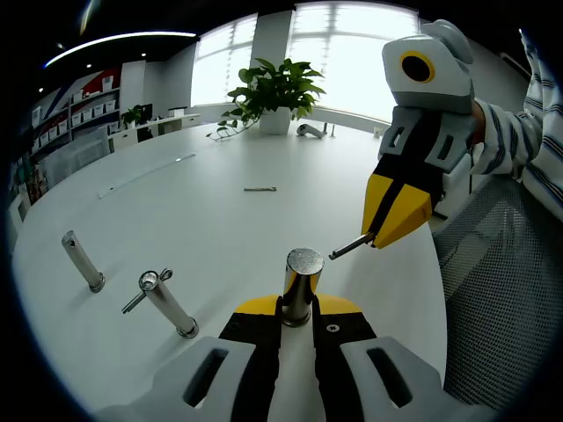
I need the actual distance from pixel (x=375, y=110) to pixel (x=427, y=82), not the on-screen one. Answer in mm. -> Close to 2299 mm.
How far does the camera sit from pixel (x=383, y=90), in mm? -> Approximately 1678 mm.
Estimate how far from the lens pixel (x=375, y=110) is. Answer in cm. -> Its depth is about 185.1 cm.
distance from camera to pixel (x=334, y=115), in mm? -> Approximately 2034 mm.
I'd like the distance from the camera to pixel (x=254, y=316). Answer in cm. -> The depth is 8.0 cm.
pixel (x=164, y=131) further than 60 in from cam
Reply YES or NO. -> YES
